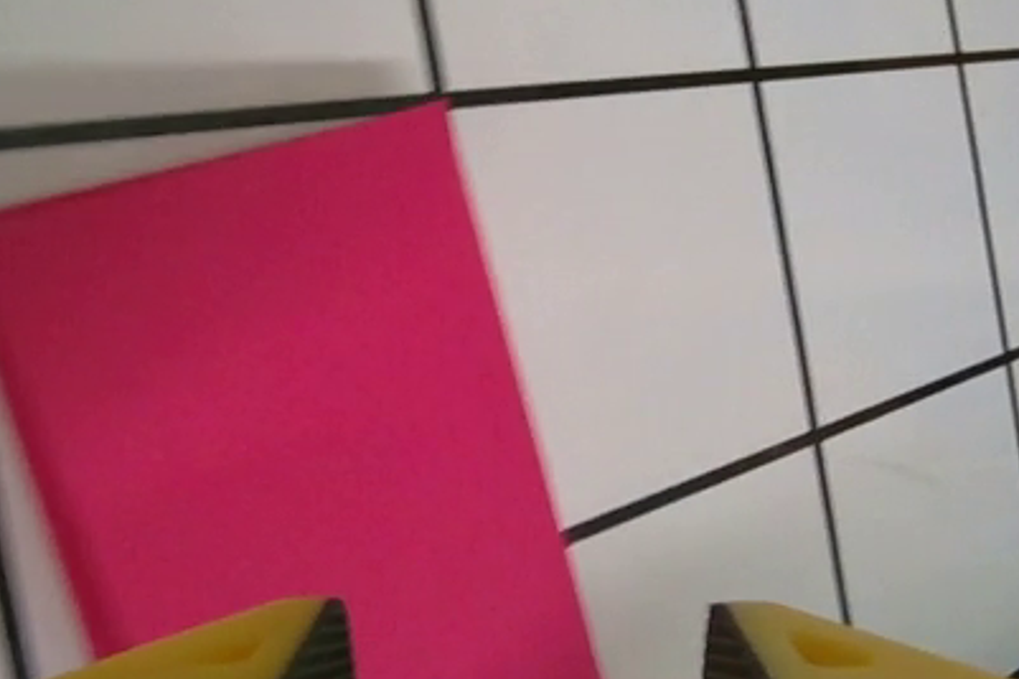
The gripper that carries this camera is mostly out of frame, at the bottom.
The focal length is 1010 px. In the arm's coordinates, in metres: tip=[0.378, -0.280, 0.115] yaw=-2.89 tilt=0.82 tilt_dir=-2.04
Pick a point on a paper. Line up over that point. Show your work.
Paper: at (278, 428)
Spot straight below the gripper: (194, 532)
Error right in the image ≈ 0.014 m
Error up in the image ≈ 0.017 m
Image right, in the arm's axes = (cos(yaw), sin(yaw)) = (cos(-2.89), sin(-2.89)) = (-0.969, -0.249)
Image up, in the arm's axes = (-sin(yaw), cos(yaw)) = (0.249, -0.969)
Move = error right × image right + error up × image up = 0.014 × (-0.969, -0.249) + 0.017 × (0.249, -0.969) = (-0.009, -0.020) m
Target = tip + move = (0.378, -0.280) + (-0.009, -0.020) = (0.369, -0.300) m
Length of the move = √((-0.009)² + (-0.020)²) = 0.022 m
Lined up already (within 0.02 m)? 0.022 ≥ 0.02, so no
